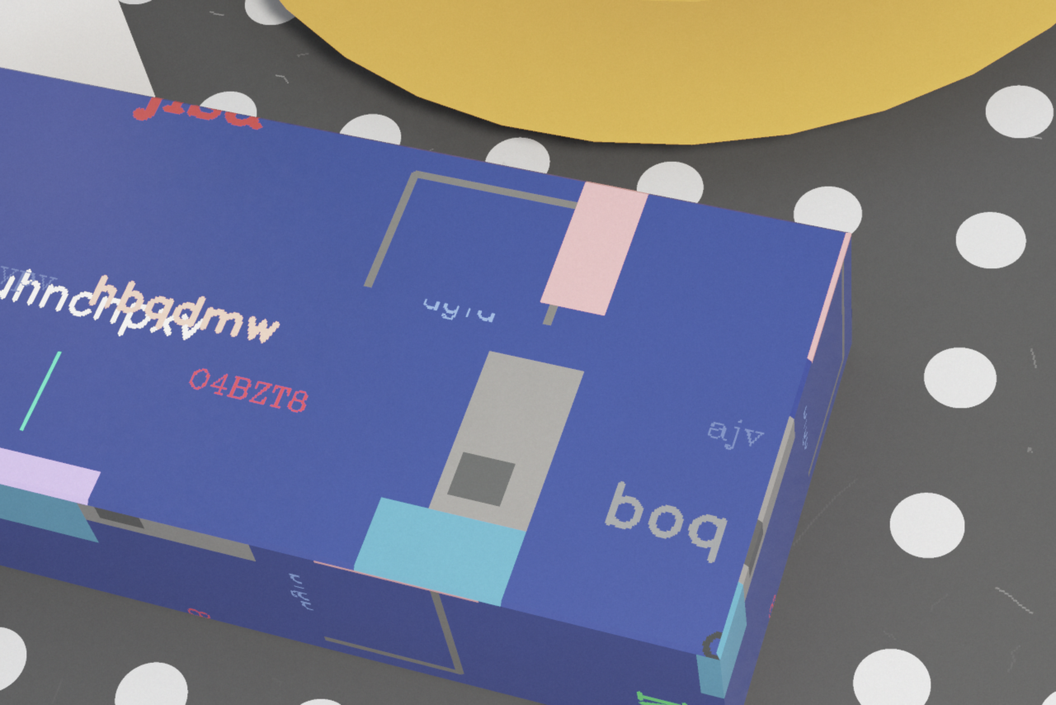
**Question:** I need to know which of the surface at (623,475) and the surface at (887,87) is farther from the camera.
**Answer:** the surface at (887,87)

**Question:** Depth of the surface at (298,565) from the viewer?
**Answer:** 16.4 in

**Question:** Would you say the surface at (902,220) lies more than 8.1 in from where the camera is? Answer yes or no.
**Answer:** yes

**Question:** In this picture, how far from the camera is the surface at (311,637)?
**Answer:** 17.5 in

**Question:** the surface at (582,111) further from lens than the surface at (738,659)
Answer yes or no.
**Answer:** yes

